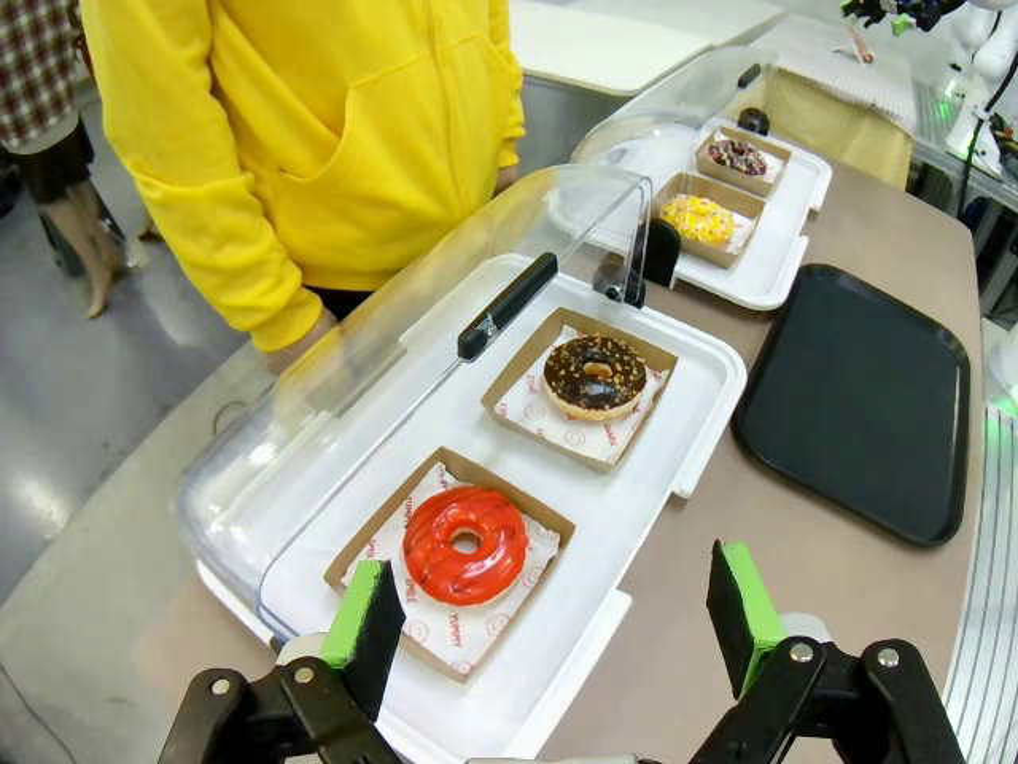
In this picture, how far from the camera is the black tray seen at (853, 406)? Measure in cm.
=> It's about 52.9 centimeters away.
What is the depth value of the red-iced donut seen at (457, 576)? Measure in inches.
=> It's 15.1 inches away.
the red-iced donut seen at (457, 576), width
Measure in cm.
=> Looks like 8.8 centimeters.
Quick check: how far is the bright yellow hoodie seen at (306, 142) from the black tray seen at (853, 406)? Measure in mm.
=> Around 600 millimeters, point to point.
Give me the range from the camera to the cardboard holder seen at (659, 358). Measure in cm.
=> Looks like 53.9 centimeters.
